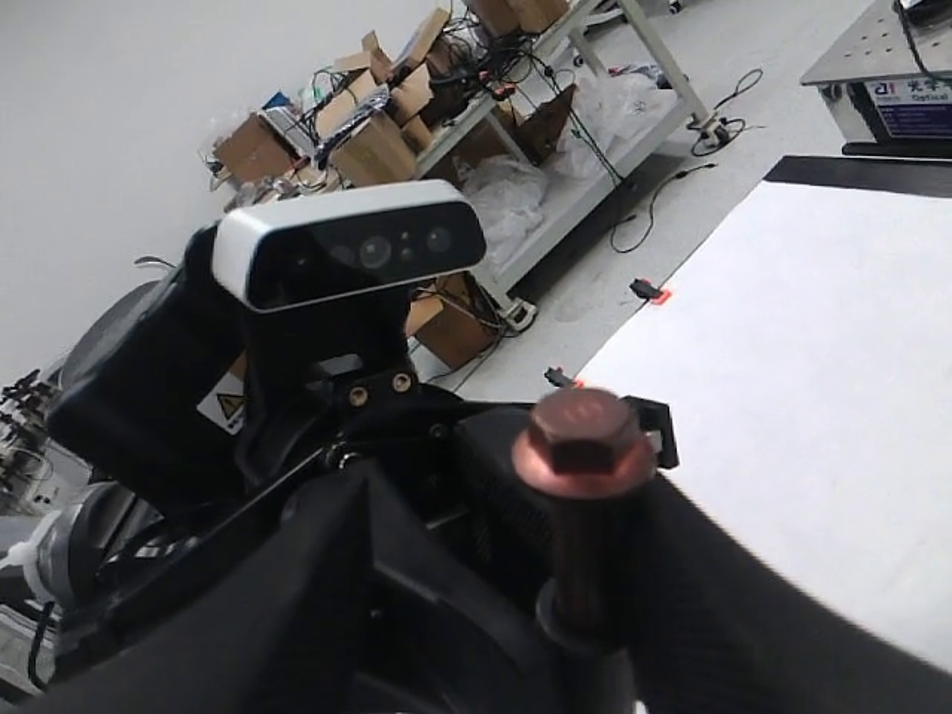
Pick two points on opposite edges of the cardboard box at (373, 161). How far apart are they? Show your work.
Actual size ≈ 22.1 cm
Edges: (352, 181), (402, 137)
Size in the image = √((402 − 352)² + (181 − 137)²) = 67 px
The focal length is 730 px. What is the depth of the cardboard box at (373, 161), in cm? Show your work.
Distance = focal length × actual size / size in the image = 730 × 22.1 / 67 = 240.8 cm
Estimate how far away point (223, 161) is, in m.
3.892
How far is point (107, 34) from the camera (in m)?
3.998
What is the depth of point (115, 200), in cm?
418.4
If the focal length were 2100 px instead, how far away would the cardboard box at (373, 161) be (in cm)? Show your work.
Distance = focal length × actual size / size in the image = 2100 × 22.1 / 67 = 692.7 cm
